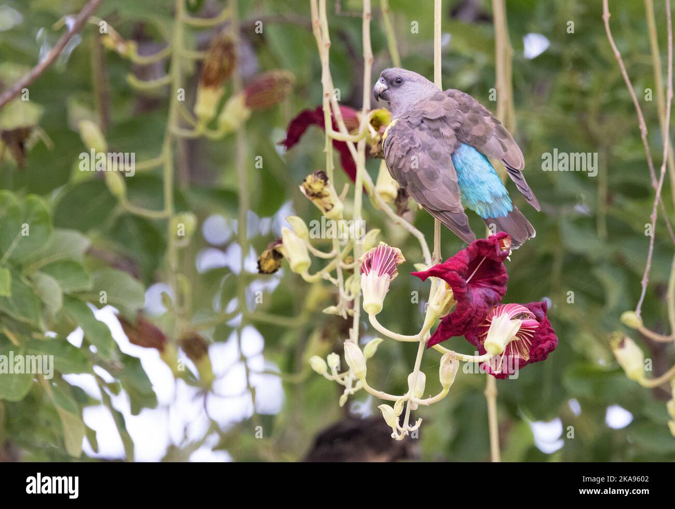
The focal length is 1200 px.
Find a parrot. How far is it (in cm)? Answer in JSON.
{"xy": [452, 155], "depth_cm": 113.4}
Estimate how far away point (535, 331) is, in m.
1.068
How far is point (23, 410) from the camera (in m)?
1.674
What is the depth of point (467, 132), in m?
1.121
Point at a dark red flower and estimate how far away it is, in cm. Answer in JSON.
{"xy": [472, 284], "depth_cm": 104.5}
